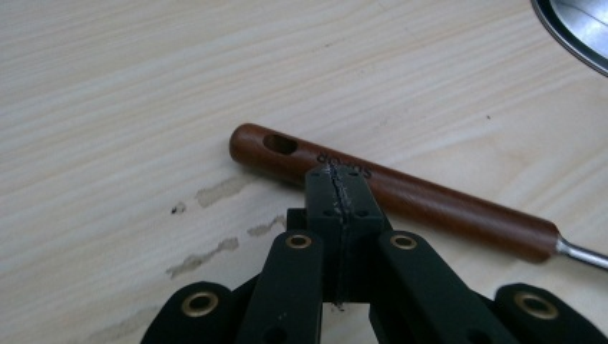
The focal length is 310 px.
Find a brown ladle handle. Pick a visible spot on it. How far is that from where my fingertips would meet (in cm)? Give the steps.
Where the fingertips would meet: at (332, 189), depth ≈ 11.2 cm
Brown ladle handle: at (395, 194), depth ≈ 11.9 cm
Ahead = object depth - fingertip depth = 11.9 - 11.2 = 0.7 cm
Right of the fingertips ≈ 2.5 cm
Down from the fingertips ≈ 0.2 cm
Distance = √(ahead² + right² + down²) = √(0.7² + 2.5² + 0.2²) = 2.6 cm
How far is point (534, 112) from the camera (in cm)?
15.5
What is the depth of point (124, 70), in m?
0.170
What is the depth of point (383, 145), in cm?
14.6
